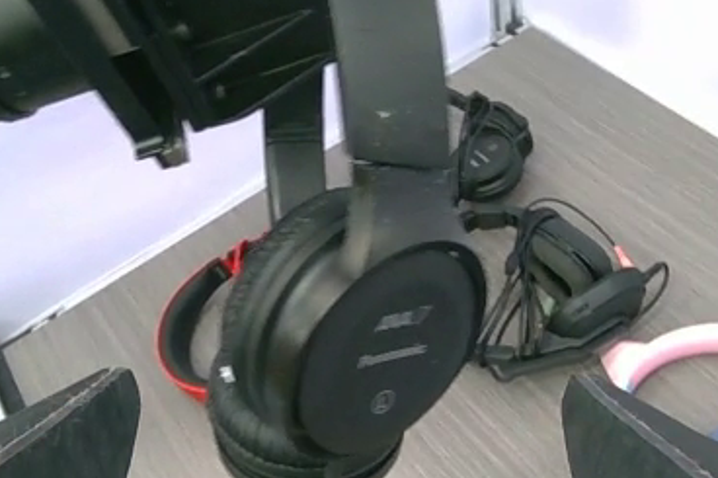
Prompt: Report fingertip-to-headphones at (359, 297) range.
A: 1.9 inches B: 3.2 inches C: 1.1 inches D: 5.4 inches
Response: C

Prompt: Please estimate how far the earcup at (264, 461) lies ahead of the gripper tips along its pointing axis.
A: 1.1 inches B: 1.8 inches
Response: A

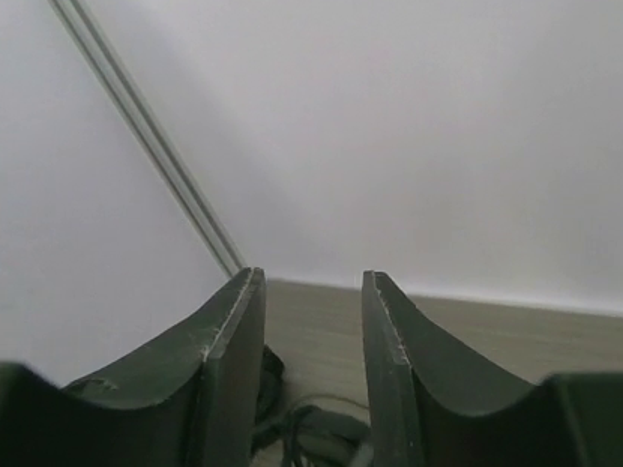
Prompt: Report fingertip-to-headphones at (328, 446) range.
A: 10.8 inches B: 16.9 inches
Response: B

